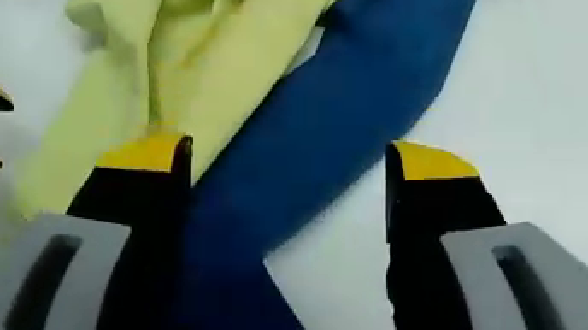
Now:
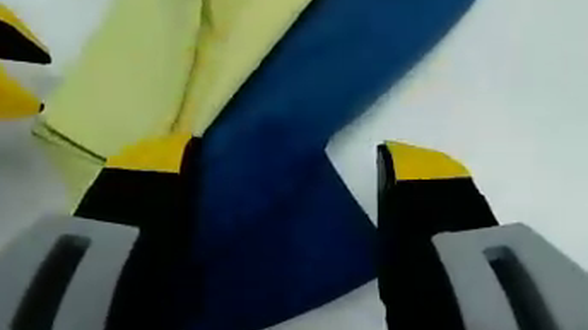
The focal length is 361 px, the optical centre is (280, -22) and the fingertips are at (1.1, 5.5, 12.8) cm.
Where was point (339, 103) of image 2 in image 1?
[290, 209]
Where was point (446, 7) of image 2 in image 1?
[409, 100]
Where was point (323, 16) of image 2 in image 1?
[275, 117]
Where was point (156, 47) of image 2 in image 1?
[108, 141]
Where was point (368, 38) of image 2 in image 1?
[324, 137]
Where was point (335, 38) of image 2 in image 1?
[288, 140]
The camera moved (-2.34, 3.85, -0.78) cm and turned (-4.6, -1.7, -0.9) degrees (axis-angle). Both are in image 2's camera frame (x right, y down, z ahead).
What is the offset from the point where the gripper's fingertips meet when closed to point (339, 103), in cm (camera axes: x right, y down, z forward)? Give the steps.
Same point in image 1: (290, 209)
Lens distortion: too large to triangulate
Depth ≈ 14.3 cm
Right of the camera ≈ 2.4 cm
Down from the camera ≈ 5.2 cm
Offset = (right, down, depth) - fingertips = (2.4, 5.2, 14.3) - (1.1, 5.5, 12.8) = (1.3, -0.3, 1.5) cm
If I closed now, would that point be between the fingertips? no
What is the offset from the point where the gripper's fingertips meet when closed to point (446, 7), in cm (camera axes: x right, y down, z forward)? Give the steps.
Same point in image 1: (409, 100)
Lens distortion: too large to triangulate
Depth ≈ 16.6 cm
Right of the camera ≈ 8.3 cm
Down from the camera ≈ 1.4 cm
Offset = (right, down, depth) - fingertips = (8.3, 1.4, 16.6) - (1.1, 5.5, 12.8) = (7.2, -4.1, 3.8) cm
If I closed now, would that point be between the fingertips? no
